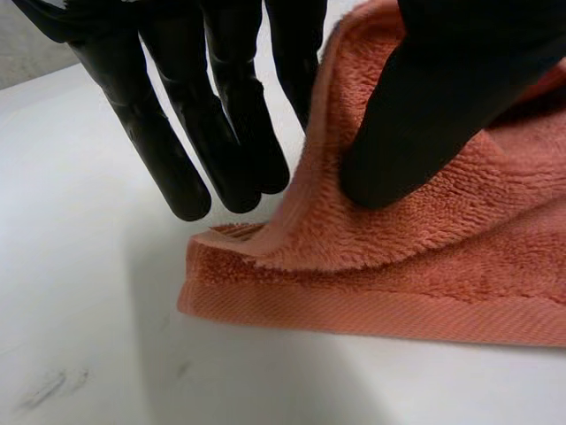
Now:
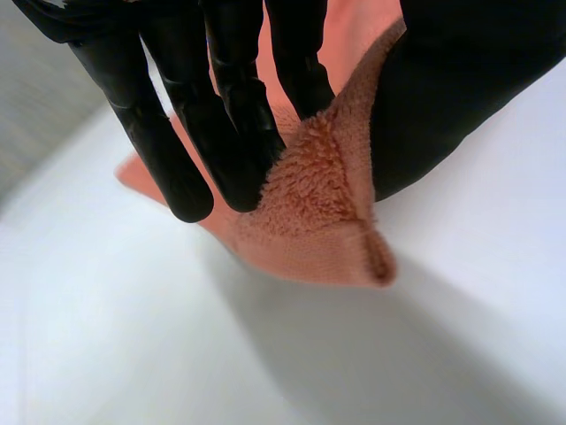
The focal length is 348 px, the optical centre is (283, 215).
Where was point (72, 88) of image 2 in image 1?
[20, 31]
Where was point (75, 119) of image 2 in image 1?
[12, 65]
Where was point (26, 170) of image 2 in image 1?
out of view
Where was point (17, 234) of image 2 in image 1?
out of view
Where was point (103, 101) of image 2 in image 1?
[53, 58]
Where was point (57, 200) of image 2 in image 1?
out of view
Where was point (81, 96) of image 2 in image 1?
[29, 42]
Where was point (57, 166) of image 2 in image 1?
out of view
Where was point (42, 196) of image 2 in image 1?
out of view
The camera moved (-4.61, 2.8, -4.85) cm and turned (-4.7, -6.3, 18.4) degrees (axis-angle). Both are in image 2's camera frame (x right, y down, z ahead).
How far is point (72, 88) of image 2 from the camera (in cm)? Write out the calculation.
In image 1: (20, 31)
Lens distortion: small
Without the rotation = (20, 31) rotated by (4.7, 6.3, -18.4) degrees = (22, 94)
Disparity in x = 22 - 72 = -50 px
Pixels from centre = 22 - 283 = -261 px
Depth = (focal length × move right - pixels from centre × move ahead) / disparity = (348 × (-4.61) - (-261) × (-4.85)) / (-50) = (-1604.28 - 1265.85) / (-50) = -2870.13 / (-50) = 57.4 cm
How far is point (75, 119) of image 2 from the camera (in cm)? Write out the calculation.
In image 1: (12, 65)
Lens distortion: small
Without the rotation = (12, 65) rotated by (4.7, 6.3, -18.4) degrees = (27, 128)
Disparity in x = 27 - 75 = -48 px
Pixels from centre = 27 - 283 = -256 px
Depth = (focal length × move right - pixels from centre × move ahead) / disparity = (348 × (-4.61) - (-256) × (-4.85)) / (-48) = (-1604.28 - 1241.6) / (-48) = -2845.88 / (-48) = 59.3 cm
